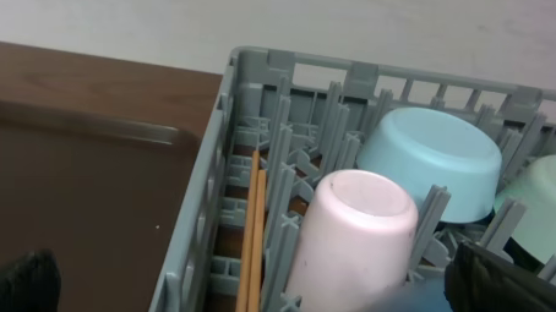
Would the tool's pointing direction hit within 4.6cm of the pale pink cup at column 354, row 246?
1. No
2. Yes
1. No
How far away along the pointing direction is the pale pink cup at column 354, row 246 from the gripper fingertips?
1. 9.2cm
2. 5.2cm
1. 9.2cm
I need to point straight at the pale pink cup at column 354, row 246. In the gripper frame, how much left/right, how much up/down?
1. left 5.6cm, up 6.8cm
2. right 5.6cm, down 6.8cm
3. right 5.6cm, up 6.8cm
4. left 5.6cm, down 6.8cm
2. right 5.6cm, down 6.8cm
